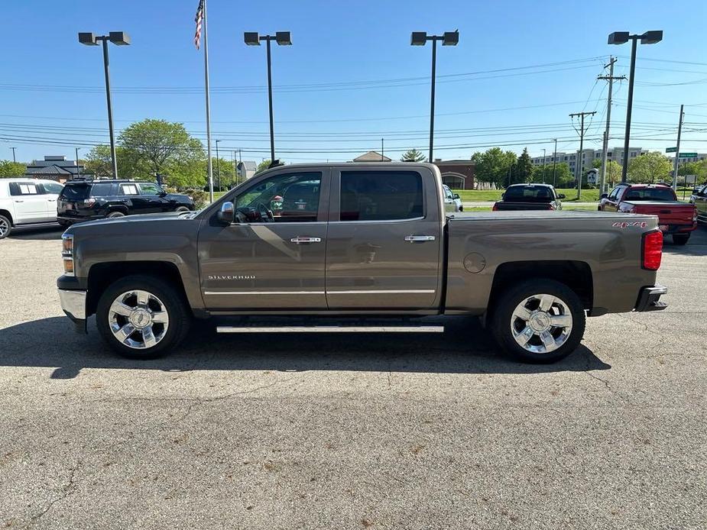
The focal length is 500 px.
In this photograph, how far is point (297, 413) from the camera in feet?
12.4

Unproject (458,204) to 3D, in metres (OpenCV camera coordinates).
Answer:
(4.23, -2.45, 20.27)

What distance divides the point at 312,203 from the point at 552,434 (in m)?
2.87

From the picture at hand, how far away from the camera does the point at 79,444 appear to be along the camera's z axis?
10.9 ft

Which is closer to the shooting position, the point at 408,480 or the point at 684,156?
the point at 408,480

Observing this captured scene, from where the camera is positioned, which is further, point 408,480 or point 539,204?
point 539,204

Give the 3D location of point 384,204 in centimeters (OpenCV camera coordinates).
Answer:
(30, -59, 487)

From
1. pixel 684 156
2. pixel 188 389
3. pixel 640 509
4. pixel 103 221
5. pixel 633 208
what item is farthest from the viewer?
pixel 684 156

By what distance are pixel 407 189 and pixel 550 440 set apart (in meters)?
2.55

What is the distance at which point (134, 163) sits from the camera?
69.4 m

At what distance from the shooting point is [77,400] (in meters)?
4.02

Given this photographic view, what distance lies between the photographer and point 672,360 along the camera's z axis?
4945 mm

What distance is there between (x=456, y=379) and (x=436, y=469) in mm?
1503

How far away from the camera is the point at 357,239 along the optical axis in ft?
15.5

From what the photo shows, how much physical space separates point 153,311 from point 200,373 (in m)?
0.82

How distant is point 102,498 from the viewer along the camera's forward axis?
2770mm

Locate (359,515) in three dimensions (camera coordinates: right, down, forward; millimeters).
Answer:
(32, 1312, 2625)

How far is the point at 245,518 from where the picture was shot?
8.54 ft

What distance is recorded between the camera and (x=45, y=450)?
10.6 feet

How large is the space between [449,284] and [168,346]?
110 inches

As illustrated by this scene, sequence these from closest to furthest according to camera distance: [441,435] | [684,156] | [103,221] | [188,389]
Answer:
[441,435] → [188,389] → [103,221] → [684,156]

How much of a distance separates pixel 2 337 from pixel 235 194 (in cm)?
332

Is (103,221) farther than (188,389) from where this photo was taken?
Yes
